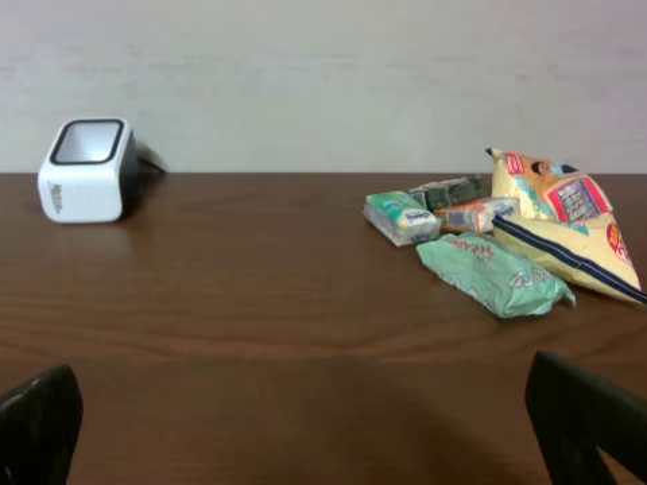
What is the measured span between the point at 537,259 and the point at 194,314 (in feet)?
0.952

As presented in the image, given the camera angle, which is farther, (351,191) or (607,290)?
(351,191)

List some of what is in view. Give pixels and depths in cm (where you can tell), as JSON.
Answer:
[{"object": "green packet", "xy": [491, 274], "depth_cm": 36.6}, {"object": "yellow snack bag", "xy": [562, 216]}, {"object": "scanner", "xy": [86, 171], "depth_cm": 45.2}]

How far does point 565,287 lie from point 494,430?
146 mm

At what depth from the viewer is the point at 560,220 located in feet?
1.456

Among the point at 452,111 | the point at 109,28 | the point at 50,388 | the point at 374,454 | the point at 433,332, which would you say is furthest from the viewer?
the point at 452,111

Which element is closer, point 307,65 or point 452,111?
point 307,65

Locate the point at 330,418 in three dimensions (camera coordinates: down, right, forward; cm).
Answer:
(11.3, 0.4, 28.2)

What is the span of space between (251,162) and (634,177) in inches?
20.84

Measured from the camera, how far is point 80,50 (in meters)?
0.521

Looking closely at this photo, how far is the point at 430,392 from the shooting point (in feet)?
0.989

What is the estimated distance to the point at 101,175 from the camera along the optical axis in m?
0.454

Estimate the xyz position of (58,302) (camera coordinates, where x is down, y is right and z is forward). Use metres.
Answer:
(0.053, -0.233, 0.369)

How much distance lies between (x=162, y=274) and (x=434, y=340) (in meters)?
0.251

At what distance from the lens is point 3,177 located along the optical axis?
59.0cm

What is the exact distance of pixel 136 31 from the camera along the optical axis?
0.515 m

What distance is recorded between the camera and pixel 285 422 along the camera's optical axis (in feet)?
0.910

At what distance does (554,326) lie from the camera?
1.185 ft
